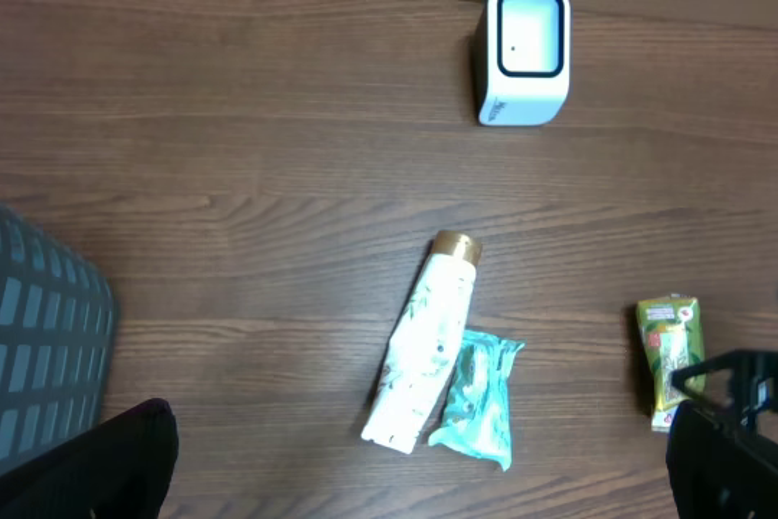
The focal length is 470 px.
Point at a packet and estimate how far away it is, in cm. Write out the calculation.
Position in the image: (474, 433)
Opposite edges: (468, 454), (507, 339)
Size in the image = √((507 - 468)² + (454 - 339)²) = 121 px
True size ≈ 11.4 cm
Distance from the camera = focal length × true size / size in the image = 470 × 11.4 / 121 = 44.3 cm
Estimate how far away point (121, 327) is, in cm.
43.0
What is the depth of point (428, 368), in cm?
42.5
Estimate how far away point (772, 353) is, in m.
0.36
